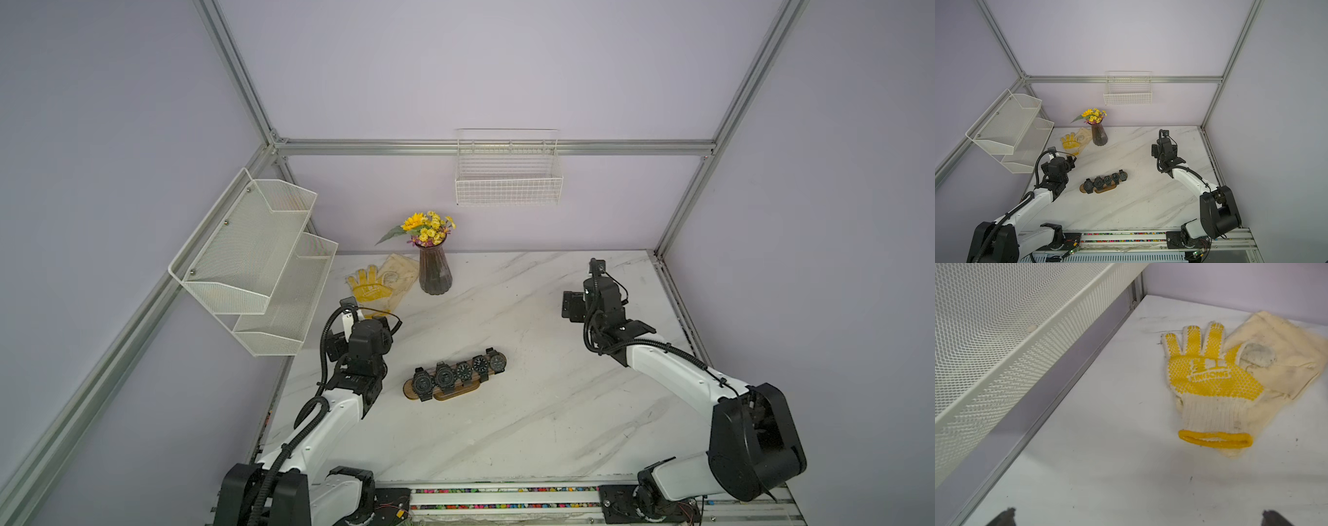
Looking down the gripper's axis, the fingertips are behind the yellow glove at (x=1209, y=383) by 213 millimetres.
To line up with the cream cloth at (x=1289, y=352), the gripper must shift right.
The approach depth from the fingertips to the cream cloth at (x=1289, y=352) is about 271 millimetres.
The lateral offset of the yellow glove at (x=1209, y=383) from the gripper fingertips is 85 millimetres right.
